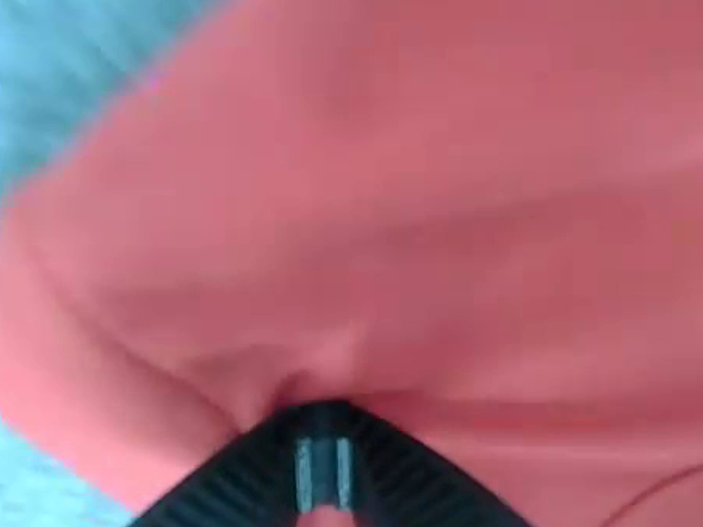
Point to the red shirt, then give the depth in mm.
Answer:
(500,188), 112 mm

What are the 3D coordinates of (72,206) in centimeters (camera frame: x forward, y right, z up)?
(10.8, -4.2, 0.8)

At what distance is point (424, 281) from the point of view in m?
0.118

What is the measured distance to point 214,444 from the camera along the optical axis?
0.419ft

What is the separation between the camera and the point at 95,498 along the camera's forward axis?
141mm

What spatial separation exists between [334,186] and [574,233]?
0.136ft

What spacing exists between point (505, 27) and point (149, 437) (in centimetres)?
9.0

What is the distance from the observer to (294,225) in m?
0.111

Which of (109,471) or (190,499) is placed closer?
(190,499)

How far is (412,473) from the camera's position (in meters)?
0.105

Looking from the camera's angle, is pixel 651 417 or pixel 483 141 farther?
pixel 651 417

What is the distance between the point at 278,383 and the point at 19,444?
2.10 inches

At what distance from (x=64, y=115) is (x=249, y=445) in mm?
59

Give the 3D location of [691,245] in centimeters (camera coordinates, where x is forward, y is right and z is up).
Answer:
(12.0, 5.8, 0.3)

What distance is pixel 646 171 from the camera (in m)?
0.113

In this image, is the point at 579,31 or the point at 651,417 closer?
the point at 579,31

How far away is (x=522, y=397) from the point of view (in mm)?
131

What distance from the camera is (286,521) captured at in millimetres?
107
